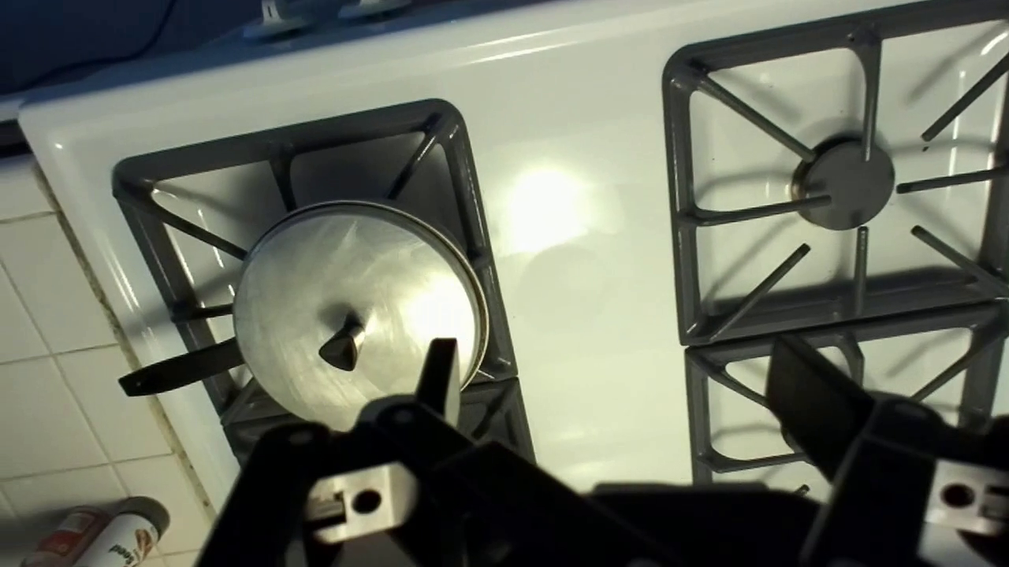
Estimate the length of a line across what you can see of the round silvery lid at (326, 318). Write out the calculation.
Actual size ≈ 15.5 cm
Edge pixels: (241, 350), (468, 266)
Size in pixels = √((468 - 241)² + (350 - 266)²) = 242 px
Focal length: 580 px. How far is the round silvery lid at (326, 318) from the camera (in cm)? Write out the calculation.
Distance = focal length · actual size / size in pixels = 580 · 15.5 / 242 = 37.1 cm
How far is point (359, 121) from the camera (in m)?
0.41
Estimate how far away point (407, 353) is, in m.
0.37
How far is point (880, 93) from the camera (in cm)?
42.0
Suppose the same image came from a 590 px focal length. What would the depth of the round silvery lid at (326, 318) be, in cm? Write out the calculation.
Distance = focal length · actual size / size in pixels = 590 · 15.5 / 242 = 37.8 cm
